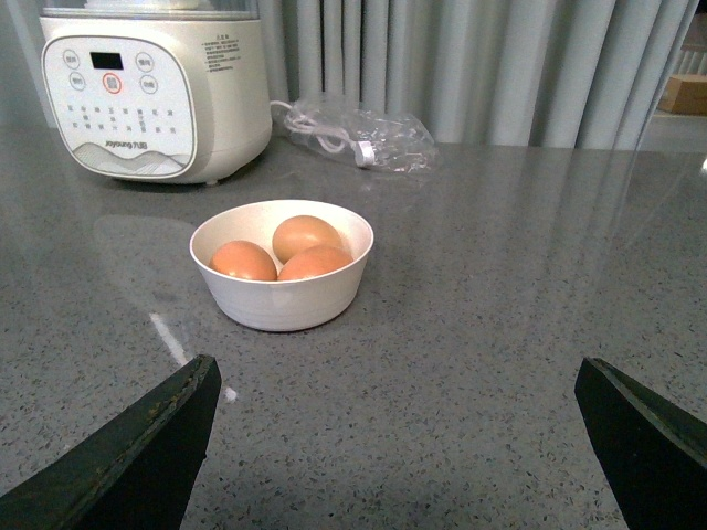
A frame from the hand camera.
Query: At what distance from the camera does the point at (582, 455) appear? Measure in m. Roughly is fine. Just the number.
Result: 0.21
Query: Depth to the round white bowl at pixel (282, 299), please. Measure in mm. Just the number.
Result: 251
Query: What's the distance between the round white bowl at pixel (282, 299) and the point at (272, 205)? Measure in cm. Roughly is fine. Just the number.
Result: 11
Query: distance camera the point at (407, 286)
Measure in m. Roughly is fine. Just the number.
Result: 0.33
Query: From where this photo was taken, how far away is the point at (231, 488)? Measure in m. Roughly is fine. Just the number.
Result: 0.19
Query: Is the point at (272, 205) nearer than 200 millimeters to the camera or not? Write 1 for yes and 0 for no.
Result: 0
